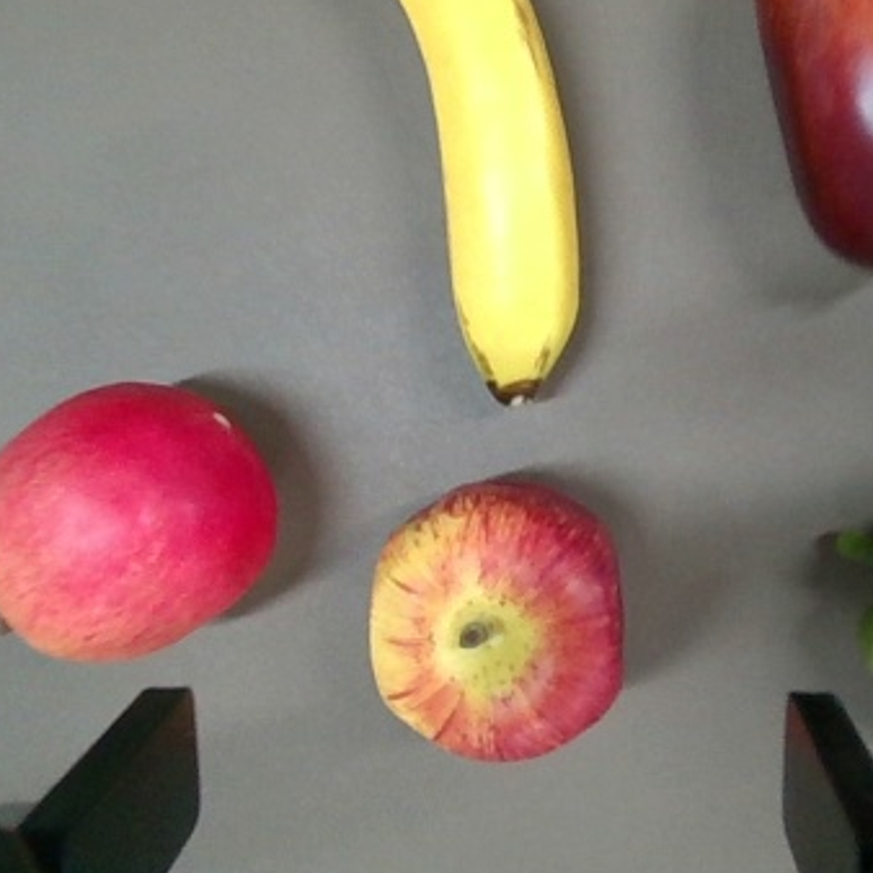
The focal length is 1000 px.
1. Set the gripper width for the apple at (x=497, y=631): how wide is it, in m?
Approx. 0.06 meters
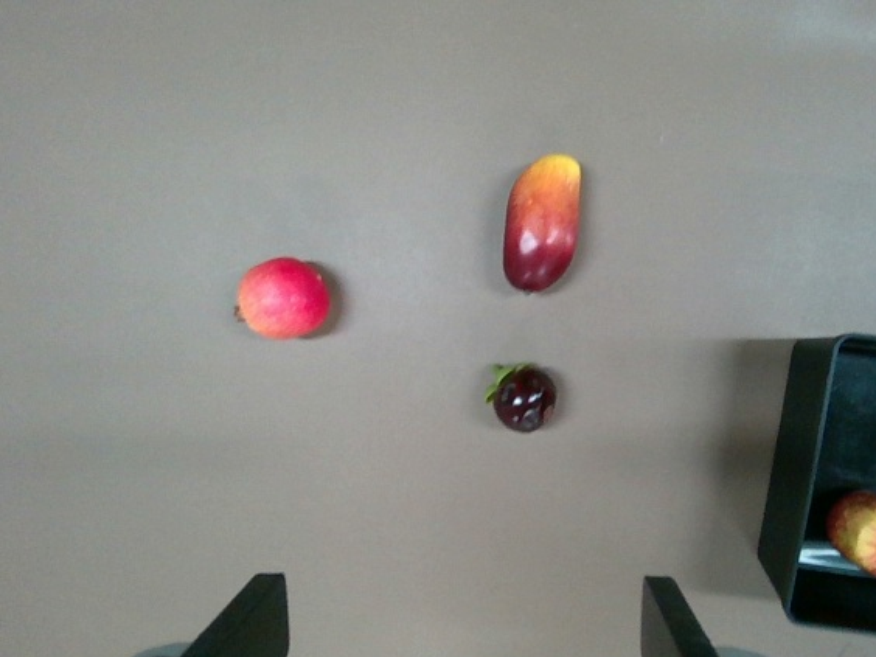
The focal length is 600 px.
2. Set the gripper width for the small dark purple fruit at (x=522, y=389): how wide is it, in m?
Approx. 0.06 meters
